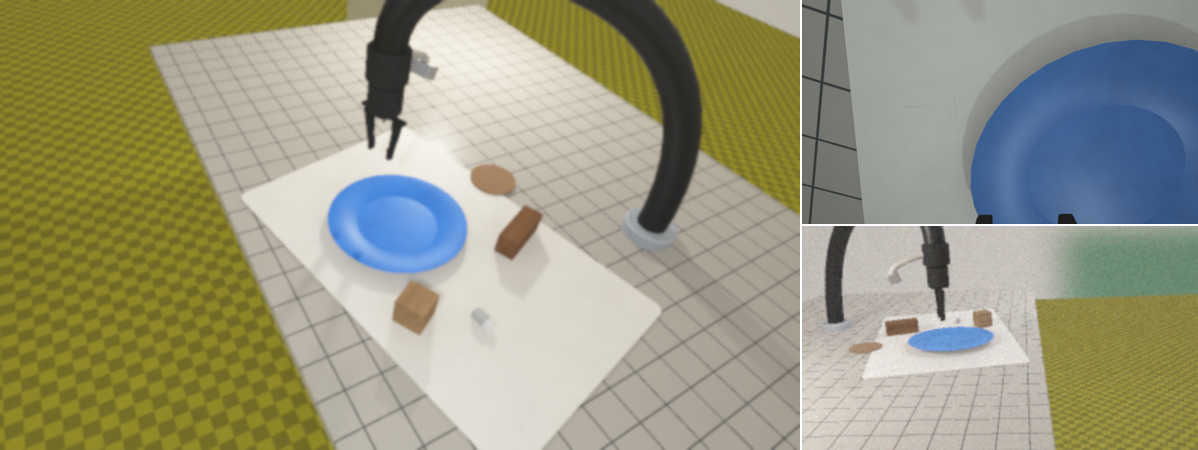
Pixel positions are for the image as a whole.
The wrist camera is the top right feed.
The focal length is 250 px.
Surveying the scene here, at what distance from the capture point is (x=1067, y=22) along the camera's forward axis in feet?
0.579

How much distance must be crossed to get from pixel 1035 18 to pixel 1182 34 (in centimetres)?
10.5

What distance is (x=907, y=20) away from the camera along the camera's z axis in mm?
176

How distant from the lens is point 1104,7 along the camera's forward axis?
17.3 centimetres

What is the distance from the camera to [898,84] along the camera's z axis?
7.60 inches

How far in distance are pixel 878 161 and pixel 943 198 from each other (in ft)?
0.220

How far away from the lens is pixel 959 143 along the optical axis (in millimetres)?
211

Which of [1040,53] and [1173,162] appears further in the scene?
[1173,162]

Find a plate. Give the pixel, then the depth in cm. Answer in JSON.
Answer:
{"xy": [1096, 140], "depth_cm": 20.5}

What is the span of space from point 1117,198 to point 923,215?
0.180 m

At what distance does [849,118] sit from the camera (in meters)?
0.206

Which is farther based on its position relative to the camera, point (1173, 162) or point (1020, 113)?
point (1173, 162)

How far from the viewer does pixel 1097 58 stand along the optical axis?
172mm

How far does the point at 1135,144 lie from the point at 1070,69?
0.090m

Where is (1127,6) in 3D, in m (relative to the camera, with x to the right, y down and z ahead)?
(0.087, -0.073, 0.172)

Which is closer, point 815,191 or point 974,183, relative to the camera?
point 974,183

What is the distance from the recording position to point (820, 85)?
196mm

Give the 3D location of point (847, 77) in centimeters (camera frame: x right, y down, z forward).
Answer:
(-11.7, -2.7, 19.4)
